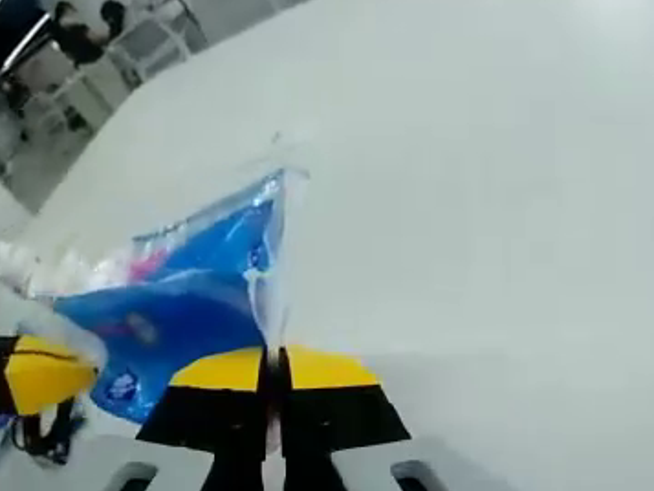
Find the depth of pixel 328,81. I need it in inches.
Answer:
19.2 inches or so.
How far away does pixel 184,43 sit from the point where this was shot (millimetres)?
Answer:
I'd estimate 2548 millimetres.
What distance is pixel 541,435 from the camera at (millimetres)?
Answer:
About 162 millimetres from the camera.
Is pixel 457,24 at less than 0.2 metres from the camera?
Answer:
No.
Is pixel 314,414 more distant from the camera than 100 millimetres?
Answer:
No.
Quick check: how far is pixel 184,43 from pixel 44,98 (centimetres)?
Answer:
Straight line: 287.6 centimetres.
